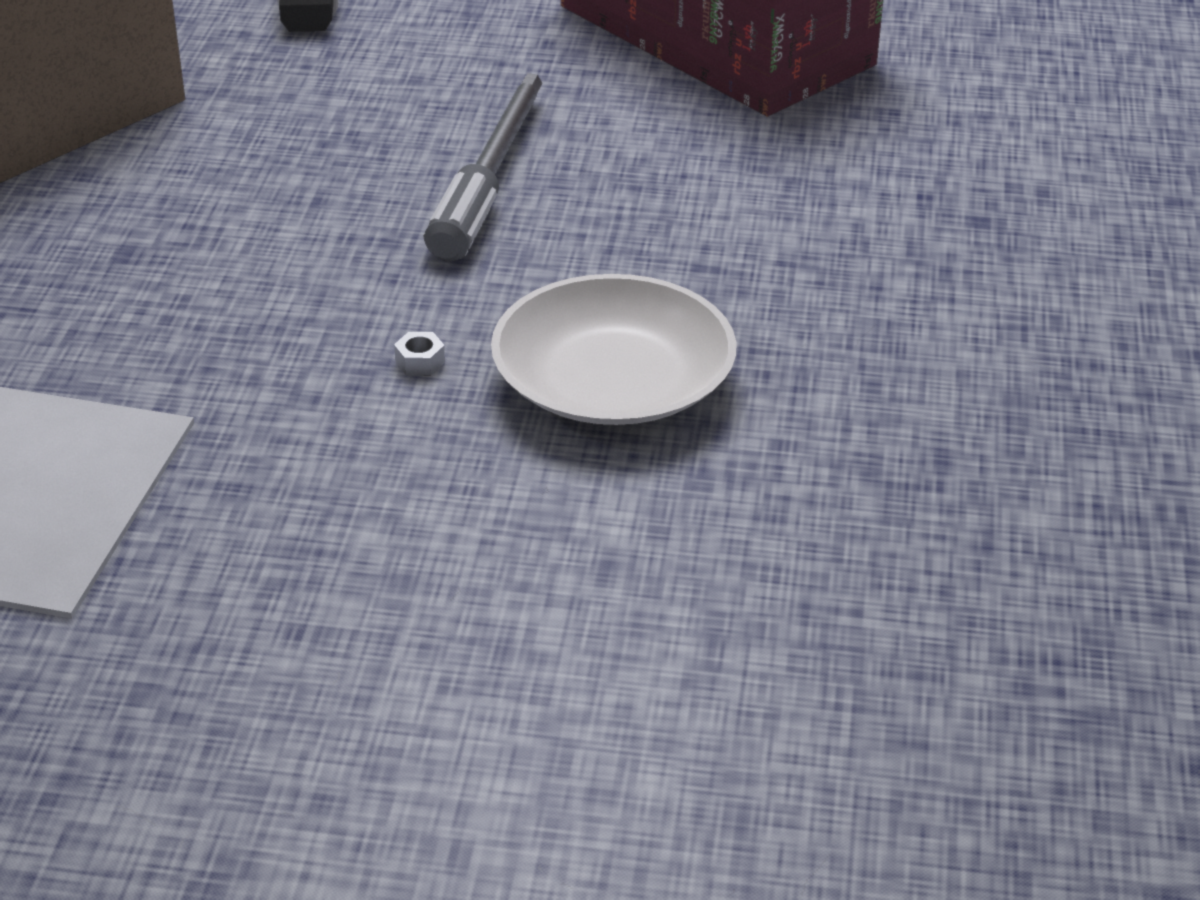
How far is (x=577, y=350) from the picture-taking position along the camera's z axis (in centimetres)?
79.4

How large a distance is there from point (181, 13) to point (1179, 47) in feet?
1.533

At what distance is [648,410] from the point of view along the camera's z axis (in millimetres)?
766

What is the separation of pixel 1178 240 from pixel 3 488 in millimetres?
468

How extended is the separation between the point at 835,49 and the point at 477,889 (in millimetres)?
478

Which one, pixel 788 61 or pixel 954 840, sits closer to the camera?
pixel 954 840

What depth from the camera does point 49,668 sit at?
66.9cm

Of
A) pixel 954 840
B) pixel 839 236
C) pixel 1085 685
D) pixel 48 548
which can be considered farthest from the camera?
pixel 839 236

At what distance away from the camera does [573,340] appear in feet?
2.621

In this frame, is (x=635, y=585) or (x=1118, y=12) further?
(x=1118, y=12)

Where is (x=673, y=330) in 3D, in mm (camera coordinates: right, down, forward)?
(28, -45, 800)

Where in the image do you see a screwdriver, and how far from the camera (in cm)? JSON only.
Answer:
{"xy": [477, 182], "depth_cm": 85.7}

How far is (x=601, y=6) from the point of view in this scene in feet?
3.250

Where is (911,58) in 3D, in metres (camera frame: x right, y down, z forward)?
(0.143, -0.180, 0.978)

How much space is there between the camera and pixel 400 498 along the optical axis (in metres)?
0.734

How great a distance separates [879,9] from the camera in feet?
3.126

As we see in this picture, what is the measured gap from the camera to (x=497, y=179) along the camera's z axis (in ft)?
2.855

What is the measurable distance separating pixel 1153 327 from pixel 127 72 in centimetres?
44.0
